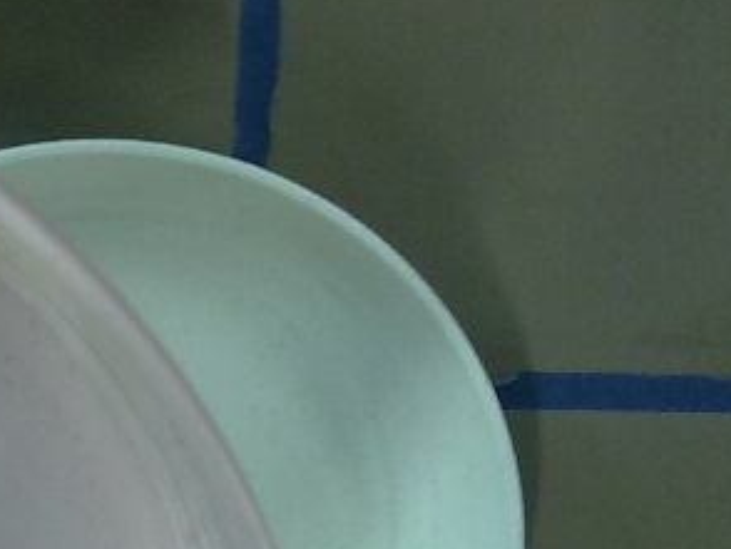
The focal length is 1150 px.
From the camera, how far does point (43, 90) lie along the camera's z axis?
263mm

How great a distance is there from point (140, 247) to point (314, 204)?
0.041m

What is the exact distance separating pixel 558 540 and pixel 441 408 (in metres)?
0.064

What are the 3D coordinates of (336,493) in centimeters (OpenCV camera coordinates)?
(-0.7, 5.3, 28.0)

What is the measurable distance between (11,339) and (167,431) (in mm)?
29

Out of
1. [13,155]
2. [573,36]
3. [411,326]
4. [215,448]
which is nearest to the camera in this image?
[215,448]

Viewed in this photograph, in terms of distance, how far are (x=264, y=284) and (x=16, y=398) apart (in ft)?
0.291

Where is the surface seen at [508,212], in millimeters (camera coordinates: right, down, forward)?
(34, -15, 289)

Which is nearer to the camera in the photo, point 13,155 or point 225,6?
point 13,155

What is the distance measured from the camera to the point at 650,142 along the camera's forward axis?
0.963 feet

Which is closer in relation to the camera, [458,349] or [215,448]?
[215,448]

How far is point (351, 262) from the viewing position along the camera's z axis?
0.836ft

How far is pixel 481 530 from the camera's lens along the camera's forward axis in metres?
0.272

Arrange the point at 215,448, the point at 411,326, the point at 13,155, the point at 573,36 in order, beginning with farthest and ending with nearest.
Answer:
1. the point at 573,36
2. the point at 411,326
3. the point at 13,155
4. the point at 215,448

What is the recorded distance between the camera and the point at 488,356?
0.294 m

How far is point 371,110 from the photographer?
0.279m

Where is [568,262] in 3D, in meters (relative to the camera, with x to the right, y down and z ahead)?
(0.049, -0.003, 0.294)

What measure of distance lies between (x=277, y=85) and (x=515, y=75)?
5.7cm

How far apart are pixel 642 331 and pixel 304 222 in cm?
10.0

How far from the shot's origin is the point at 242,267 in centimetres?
26.0

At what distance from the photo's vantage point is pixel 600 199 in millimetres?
293

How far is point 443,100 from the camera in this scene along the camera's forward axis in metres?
0.282
